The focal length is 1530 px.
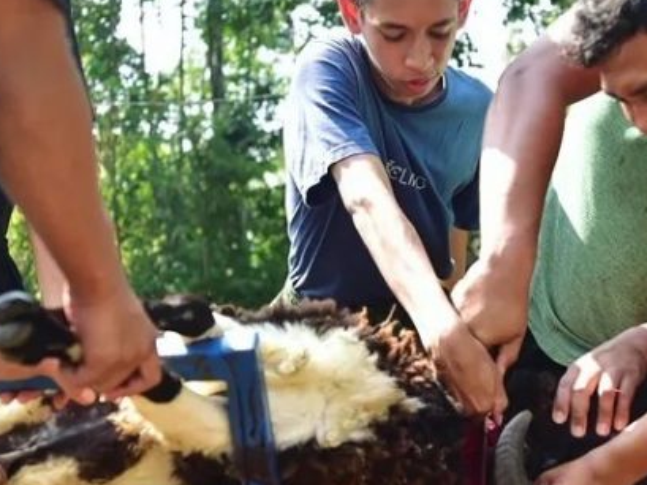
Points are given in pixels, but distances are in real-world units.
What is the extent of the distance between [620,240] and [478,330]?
62 centimetres

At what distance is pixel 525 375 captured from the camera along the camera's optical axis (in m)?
3.07

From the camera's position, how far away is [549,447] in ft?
9.74

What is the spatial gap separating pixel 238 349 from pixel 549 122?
41.8 inches

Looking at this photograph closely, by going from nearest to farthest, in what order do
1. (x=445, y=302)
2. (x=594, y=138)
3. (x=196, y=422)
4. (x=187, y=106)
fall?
(x=196, y=422) < (x=445, y=302) < (x=594, y=138) < (x=187, y=106)

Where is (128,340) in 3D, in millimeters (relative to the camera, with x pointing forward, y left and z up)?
(1951, 246, -124)

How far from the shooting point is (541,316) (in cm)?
368

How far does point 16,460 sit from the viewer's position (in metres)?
2.53

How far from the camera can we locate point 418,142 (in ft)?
12.1

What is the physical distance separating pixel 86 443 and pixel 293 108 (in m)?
1.29

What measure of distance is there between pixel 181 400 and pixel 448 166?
4.85 ft

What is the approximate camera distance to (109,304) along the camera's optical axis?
191cm

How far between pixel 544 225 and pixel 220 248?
12.4 metres

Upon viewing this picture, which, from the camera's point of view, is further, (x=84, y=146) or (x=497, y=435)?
(x=497, y=435)

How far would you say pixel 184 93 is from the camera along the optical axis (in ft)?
60.0

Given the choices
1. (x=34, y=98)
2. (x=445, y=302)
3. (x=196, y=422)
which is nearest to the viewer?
(x=34, y=98)

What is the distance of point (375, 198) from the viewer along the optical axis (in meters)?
3.26

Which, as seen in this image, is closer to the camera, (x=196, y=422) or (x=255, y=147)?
(x=196, y=422)

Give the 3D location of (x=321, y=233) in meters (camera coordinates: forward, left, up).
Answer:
(3.58, 0.00, 0.02)

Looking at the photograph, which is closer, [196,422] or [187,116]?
[196,422]

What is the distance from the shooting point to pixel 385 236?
10.5ft

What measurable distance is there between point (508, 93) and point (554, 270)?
621mm

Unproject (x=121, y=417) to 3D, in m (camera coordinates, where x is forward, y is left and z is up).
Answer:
(2.56, 0.34, -0.29)
